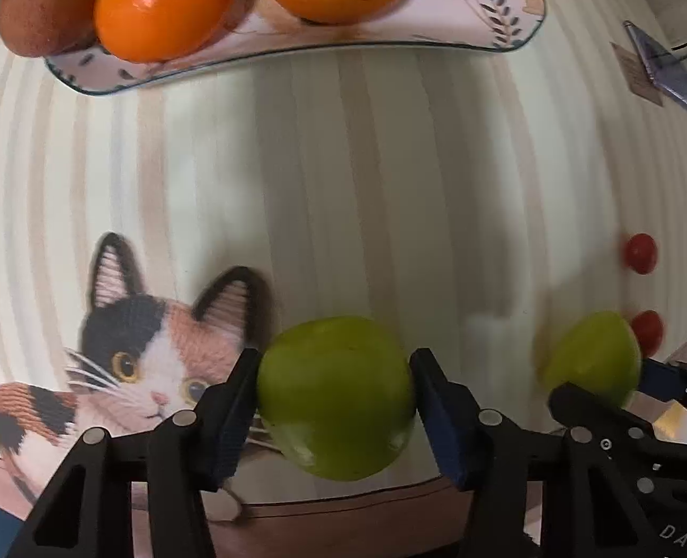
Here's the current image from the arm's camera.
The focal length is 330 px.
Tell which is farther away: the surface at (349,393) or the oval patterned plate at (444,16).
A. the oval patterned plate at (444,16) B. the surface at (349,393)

A

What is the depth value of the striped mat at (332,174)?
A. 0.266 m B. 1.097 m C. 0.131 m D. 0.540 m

C

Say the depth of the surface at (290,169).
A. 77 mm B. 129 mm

B

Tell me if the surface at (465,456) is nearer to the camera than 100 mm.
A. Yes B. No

A

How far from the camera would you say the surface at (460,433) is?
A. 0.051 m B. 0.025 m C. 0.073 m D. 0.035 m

C

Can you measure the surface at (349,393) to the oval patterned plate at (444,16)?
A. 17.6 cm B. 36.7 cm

A

